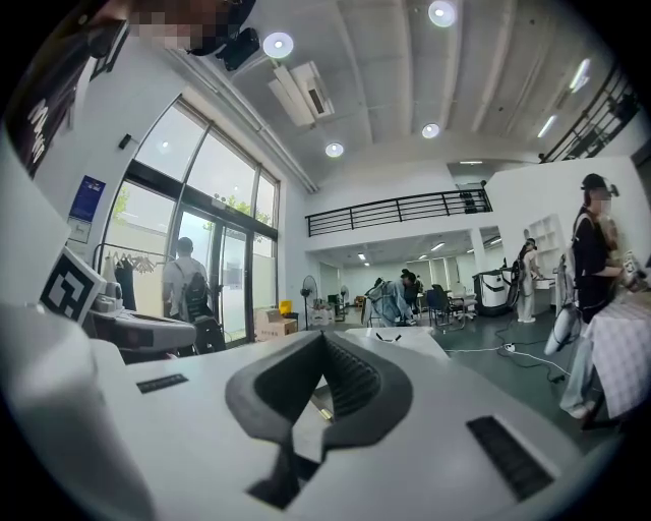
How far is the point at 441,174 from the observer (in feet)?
12.902

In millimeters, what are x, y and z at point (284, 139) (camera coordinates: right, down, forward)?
(-1404, -3922, 4256)

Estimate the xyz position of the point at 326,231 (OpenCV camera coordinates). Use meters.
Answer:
(-0.020, -0.902, 5.165)

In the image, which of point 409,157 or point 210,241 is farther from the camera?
point 409,157

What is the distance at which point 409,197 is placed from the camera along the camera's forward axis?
419.5 cm

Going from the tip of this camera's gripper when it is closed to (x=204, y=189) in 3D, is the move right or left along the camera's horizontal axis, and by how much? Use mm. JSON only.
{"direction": "left", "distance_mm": 2225}

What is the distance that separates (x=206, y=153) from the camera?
2211 mm

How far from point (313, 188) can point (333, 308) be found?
4479 millimetres

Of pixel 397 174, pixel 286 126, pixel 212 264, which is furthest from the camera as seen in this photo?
pixel 397 174

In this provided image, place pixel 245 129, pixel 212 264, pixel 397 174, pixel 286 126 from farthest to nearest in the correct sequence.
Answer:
1. pixel 397 174
2. pixel 286 126
3. pixel 245 129
4. pixel 212 264

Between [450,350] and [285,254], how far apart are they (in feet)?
13.208

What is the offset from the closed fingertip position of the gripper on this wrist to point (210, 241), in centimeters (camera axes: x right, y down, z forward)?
(-206.4, -34.1, 222.6)

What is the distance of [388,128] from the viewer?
13.197ft

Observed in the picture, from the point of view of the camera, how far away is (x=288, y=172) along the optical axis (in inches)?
178.78

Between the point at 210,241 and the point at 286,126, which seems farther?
the point at 286,126

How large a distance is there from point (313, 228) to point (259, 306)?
3188 mm

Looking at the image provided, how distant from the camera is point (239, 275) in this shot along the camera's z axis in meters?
2.845

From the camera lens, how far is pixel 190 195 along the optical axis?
75.74 inches

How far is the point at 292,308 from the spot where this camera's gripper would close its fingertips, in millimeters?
4176

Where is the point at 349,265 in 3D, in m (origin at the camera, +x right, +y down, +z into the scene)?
(1.222, 0.385, 8.124)

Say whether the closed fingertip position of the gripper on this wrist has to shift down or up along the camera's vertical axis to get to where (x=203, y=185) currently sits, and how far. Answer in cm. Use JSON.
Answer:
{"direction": "up", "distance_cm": 138.4}

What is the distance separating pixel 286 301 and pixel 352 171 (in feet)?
15.913

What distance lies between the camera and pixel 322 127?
3.985m

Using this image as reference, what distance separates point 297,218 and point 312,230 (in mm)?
737

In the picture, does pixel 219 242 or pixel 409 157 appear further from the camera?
pixel 409 157

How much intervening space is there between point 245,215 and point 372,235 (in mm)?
3362

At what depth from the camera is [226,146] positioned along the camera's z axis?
2643mm
